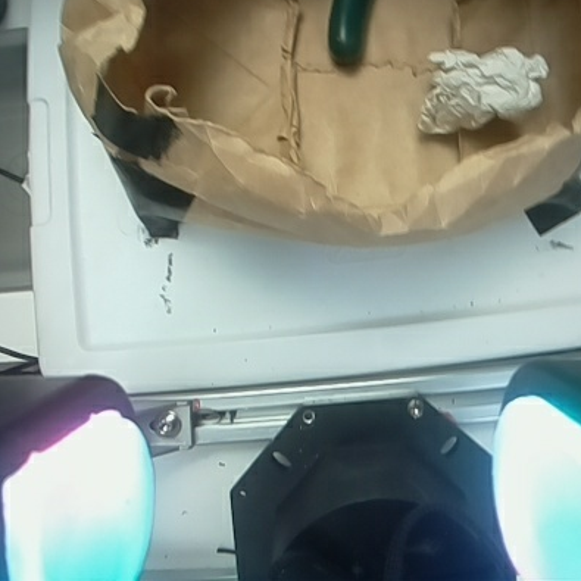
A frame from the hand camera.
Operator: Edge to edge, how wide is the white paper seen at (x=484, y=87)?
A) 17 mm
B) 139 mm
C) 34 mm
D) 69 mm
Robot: C) 34 mm
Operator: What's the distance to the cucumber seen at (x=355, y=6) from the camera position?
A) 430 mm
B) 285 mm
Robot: B) 285 mm
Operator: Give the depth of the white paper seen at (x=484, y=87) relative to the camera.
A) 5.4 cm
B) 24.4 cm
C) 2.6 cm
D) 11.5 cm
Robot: B) 24.4 cm
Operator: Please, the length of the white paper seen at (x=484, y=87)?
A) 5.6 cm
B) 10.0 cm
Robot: A) 5.6 cm
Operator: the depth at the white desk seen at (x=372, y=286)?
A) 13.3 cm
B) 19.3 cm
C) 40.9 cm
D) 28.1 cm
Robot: D) 28.1 cm
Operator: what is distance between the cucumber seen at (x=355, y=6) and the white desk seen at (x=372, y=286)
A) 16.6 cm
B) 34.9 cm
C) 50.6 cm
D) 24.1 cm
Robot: A) 16.6 cm
